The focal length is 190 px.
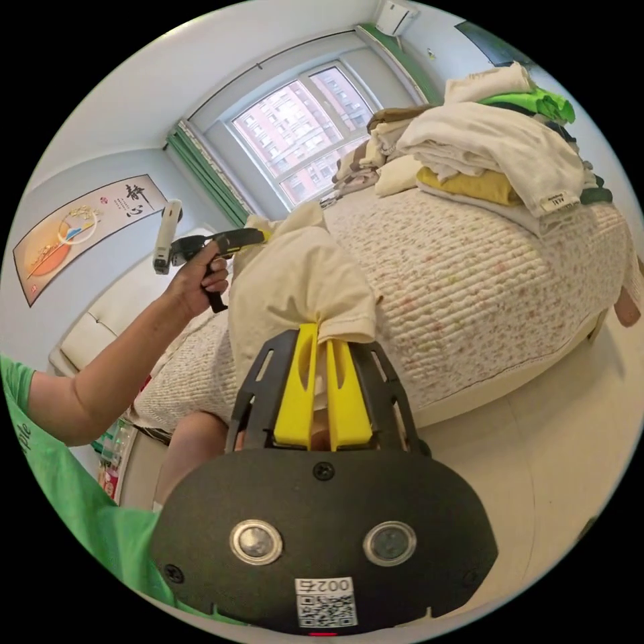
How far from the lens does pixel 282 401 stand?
7.0 cm

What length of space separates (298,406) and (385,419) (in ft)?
0.110

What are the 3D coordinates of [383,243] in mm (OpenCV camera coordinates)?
(89, -125, 261)

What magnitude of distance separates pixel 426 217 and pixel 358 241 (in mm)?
125

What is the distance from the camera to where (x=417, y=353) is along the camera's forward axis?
0.602ft

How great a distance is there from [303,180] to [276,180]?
1.425 ft

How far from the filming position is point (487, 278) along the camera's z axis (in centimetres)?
14.3

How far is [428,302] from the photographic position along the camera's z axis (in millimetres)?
171

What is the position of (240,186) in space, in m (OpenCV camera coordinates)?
(-1.285, -2.127, 2.240)

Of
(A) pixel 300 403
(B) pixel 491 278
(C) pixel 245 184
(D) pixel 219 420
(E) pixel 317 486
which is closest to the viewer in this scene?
(E) pixel 317 486

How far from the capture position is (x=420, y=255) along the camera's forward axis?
197 mm

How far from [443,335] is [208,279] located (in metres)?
0.313

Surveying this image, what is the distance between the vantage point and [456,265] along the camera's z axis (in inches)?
6.44

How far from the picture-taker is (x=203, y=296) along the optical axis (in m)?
0.257

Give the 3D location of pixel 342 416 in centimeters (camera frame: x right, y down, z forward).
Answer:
(0.7, 3.3, 6.6)

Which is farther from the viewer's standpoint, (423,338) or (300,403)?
(423,338)

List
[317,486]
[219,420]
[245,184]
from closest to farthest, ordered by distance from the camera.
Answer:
[317,486] → [219,420] → [245,184]

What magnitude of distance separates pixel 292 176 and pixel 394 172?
285.5 cm

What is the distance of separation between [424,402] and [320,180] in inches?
128.86

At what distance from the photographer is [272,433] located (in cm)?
6.0

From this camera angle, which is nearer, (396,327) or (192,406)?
(396,327)

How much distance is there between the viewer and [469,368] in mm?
192

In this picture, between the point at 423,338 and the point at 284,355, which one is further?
the point at 423,338
